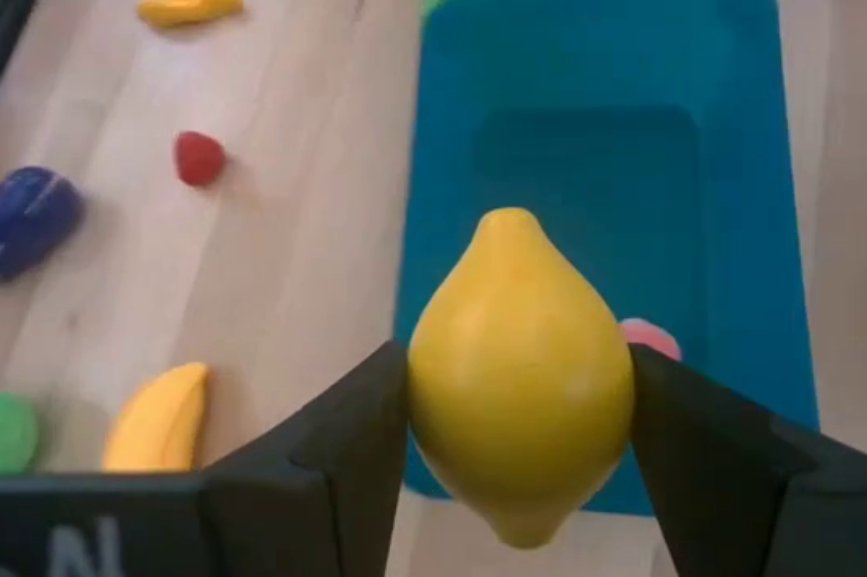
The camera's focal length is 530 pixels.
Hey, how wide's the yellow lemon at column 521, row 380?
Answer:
0.045 m
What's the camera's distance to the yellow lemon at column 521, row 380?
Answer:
0.087 m
